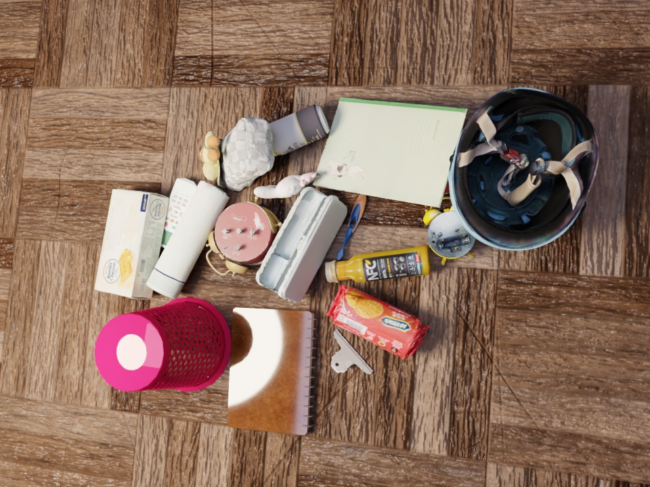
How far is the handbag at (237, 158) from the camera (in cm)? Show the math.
Edges: (199, 154), (274, 154)
Real span ≈ 13.7 cm
Apparent span = 274 - 199 = 75 px
Focal length ≈ 620 px
Depth = focal length · real span / apparent span = 620 · 13.7 / 75 = 113.3 cm
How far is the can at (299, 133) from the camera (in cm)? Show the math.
Edges: (272, 141), (326, 118)
Real span ≈ 11.1 cm
Apparent span = √((326 - 272)² + (141 - 118)²) = 59 px
Depth = focal length · real span / apparent span = 620 · 11.1 / 59 = 116.6 cm
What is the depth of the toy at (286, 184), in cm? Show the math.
Edges: (255, 196), (318, 174)
Real span ≈ 12.5 cm
Apparent span = √((318 - 255)² + (196 - 174)²) = 67 px
Depth = focal length · real span / apparent span = 620 · 12.5 / 67 = 115.7 cm
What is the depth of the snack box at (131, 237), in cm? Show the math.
Edges: (141, 191), (122, 296)
Real span ≈ 21.2 cm
Apparent span = √((141 - 122)² + (296 - 191)²) = 107 px
Depth = focal length · real span / apparent span = 620 · 21.2 / 107 = 122.8 cm
